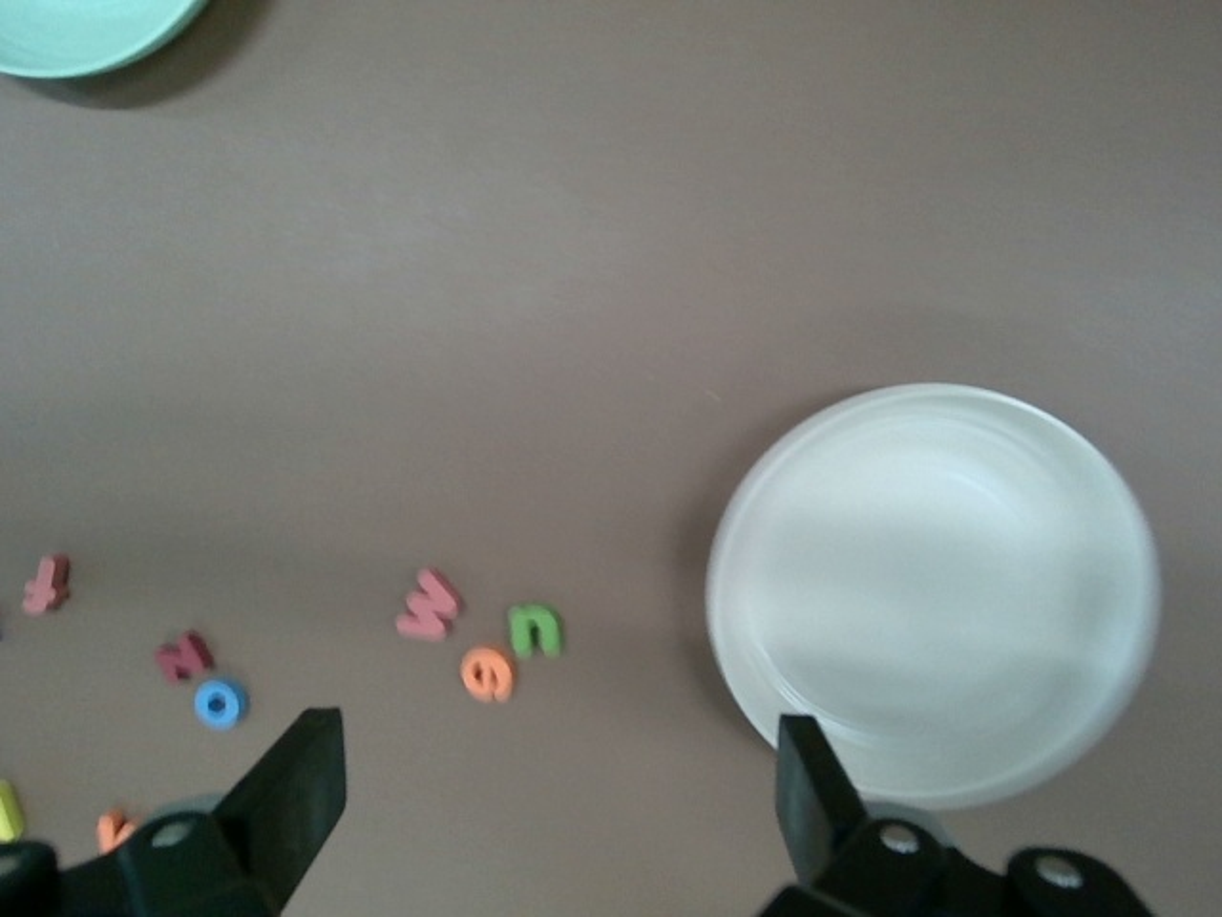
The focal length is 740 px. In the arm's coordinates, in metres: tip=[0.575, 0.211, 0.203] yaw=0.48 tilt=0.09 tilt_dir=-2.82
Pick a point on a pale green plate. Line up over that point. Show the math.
Pale green plate: at (52, 39)
Spot straight below the gripper: (628, 538)
Error right in the image ≈ -0.273 m
Error up in the image ≈ 0.246 m
Image right, in the arm's axes = (cos(yaw), sin(yaw)) = (cos(0.48), sin(0.48)) = (0.887, 0.462)
Image up, in the arm's axes = (-sin(yaw), cos(yaw)) = (-0.462, 0.887)
Move = error right × image right + error up × image up = -0.273 × (0.887, 0.462) + 0.246 × (-0.462, 0.887) = (-0.356, 0.092) m
New position = tip + move = (0.575, 0.211) + (-0.356, 0.092) = (0.219, 0.303) m
Length of the move = √((-0.356)² + 0.092²) = 0.368 m
Lined up already (within 0.02 m)? 0.368 ≥ 0.02, so no
